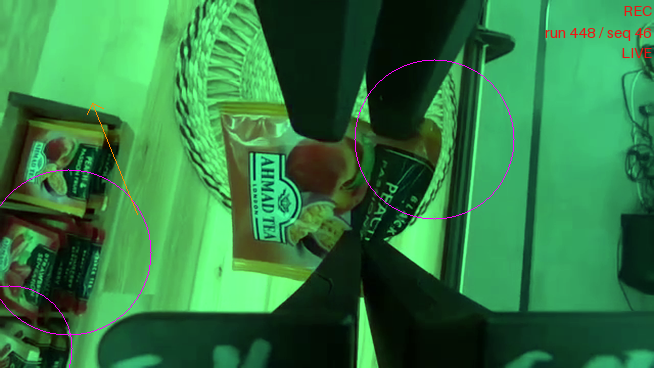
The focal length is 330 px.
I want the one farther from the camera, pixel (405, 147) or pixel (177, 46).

pixel (177, 46)

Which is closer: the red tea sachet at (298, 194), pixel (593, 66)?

red tea sachet at (298, 194)

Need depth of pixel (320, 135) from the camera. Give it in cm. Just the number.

6.8

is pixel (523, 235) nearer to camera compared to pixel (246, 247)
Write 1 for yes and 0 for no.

0

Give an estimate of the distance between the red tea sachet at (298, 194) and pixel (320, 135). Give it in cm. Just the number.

4.5

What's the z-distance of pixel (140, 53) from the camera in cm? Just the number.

32.7

